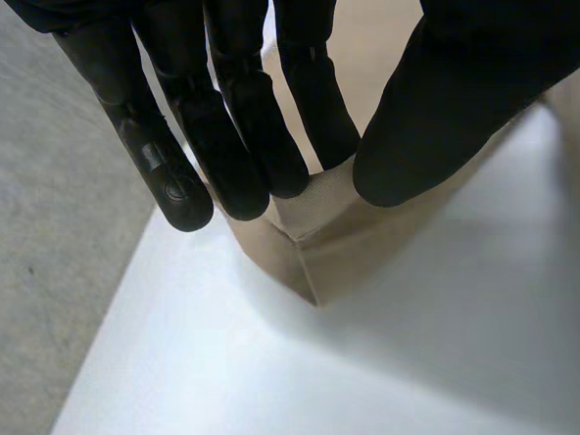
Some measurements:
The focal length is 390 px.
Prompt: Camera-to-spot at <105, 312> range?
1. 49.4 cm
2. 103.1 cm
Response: 1

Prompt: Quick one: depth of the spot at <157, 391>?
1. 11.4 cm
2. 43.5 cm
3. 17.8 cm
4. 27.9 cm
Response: 4

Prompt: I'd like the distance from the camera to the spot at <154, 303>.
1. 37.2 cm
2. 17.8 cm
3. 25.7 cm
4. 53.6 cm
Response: 1

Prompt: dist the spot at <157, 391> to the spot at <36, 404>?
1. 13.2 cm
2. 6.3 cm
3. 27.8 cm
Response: 3

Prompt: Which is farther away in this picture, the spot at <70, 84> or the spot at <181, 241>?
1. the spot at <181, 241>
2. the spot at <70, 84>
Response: 2

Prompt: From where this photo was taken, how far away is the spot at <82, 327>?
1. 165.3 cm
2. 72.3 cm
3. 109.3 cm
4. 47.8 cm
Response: 4

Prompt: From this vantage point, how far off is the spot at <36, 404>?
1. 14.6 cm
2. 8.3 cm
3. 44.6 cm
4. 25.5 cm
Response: 3

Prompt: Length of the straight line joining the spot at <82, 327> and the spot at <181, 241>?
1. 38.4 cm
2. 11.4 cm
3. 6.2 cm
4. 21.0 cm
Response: 4

